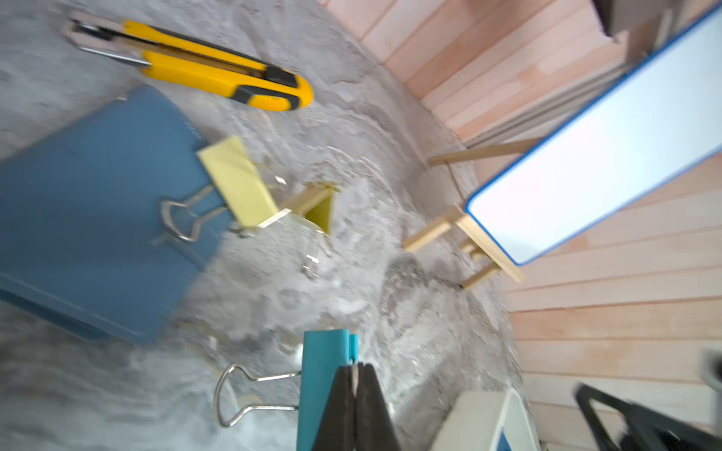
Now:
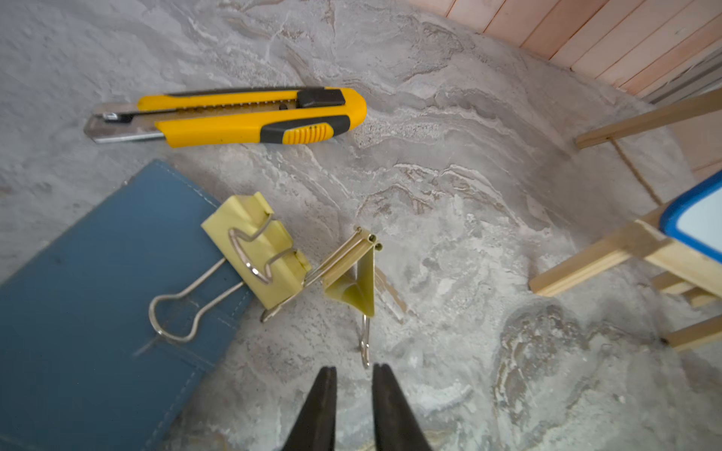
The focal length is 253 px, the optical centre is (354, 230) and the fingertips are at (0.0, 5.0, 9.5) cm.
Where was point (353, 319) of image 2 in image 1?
[299, 250]
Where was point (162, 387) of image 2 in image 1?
[173, 274]
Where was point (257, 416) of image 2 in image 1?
[233, 311]
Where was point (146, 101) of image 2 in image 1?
[132, 25]
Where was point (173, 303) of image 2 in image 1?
[179, 210]
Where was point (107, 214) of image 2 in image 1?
[109, 122]
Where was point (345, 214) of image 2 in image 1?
[293, 174]
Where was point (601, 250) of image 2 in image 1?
[437, 222]
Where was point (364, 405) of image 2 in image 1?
[306, 308]
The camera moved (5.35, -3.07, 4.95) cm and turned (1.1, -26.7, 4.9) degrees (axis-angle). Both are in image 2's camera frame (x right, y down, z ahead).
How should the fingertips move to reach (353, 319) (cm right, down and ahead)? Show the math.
Same point in image 1: (299, 250)
Lens distortion: small
Corrected for the turn = (299, 250) rotated by (-1.1, 26.7, -4.9) degrees = (421, 255)
Parallax in x = 421 − 353 = 68 px
Pixels from centre = 421 − 354 = 67 px
Depth = (focal length × move right − pixels from centre × move ahead) ÷ parallax = (253 × 5.35 − 67 × 4.95) ÷ 68 = (1353.55 − 331.65) ÷ 68 = 1021.9 ÷ 68 = 15.0 cm
Right of the camera ≈ -0.1 cm
Down from the camera ≈ 4.9 cm
From the fingertips = (right, down, depth) − fingertips = (-0.1, 4.9, 15.0) − (0.0, 5.0, 9.5) = (-0.1, -0.1, 5.5) cm
Between the fingers? no
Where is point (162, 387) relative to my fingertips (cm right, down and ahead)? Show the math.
Same point in image 1: (173, 274)
Lens distortion: small
Corrected for the turn = (173, 274) rotated by (-1.1, 26.7, -4.9) degrees = (318, 279)
Parallax in x = 318 − 162 = 156 px
Pixels from centre = 318 − 354 = -36 px
Depth = (focal length × move right − pixels from centre × move ahead) ÷ parallax = (253 × 5.35 − (-36) × 4.95) ÷ 156 = (1353.55 − (-178.2)) ÷ 156 = 1531.75 ÷ 156 = 9.8 cm
Right of the camera ≈ -7.5 cm
Down from the camera ≈ 5.7 cm
From the fingertips = (right, down, depth) − fingertips = (-7.5, 5.7, 9.8) − (0.0, 5.0, 9.5) = (-7.5, 0.7, 0.3) cm
Between the fingers? no
